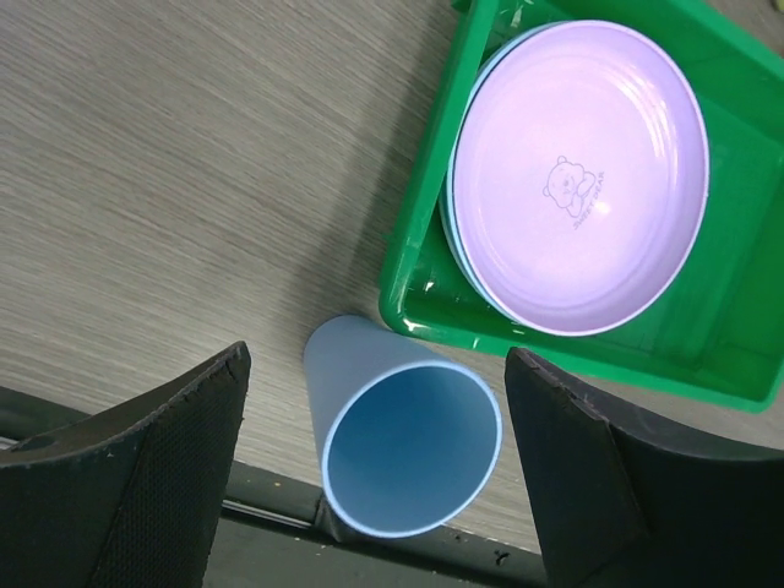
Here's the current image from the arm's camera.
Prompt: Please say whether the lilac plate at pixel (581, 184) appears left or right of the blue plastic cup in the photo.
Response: Right.

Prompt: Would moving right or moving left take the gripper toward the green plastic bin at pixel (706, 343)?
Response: Right.

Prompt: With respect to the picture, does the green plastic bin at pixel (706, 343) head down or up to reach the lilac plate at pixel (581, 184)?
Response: Up.

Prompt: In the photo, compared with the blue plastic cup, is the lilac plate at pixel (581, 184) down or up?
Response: Up.

